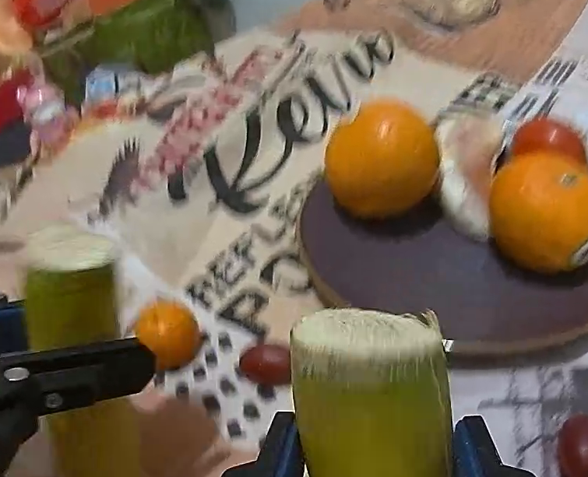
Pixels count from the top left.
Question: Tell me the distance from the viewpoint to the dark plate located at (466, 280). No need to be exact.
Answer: Approx. 0.23m.

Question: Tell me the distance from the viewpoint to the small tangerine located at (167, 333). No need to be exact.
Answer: Approx. 0.23m.

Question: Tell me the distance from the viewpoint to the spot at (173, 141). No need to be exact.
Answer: Approx. 0.40m.

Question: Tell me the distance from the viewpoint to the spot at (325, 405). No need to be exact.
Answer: Approx. 0.10m.

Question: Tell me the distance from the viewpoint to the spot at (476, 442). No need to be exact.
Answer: Approx. 0.09m.

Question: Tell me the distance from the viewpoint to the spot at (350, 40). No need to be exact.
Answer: Approx. 0.48m.

